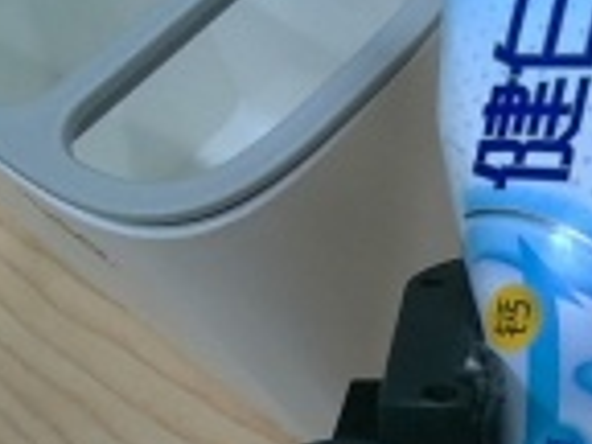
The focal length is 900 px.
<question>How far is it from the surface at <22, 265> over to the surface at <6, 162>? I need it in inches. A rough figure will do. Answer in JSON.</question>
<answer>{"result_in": 6}</answer>
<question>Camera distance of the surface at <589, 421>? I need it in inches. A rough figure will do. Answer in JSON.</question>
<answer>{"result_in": 3}</answer>
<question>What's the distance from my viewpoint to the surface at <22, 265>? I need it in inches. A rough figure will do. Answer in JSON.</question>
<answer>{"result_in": 11}</answer>
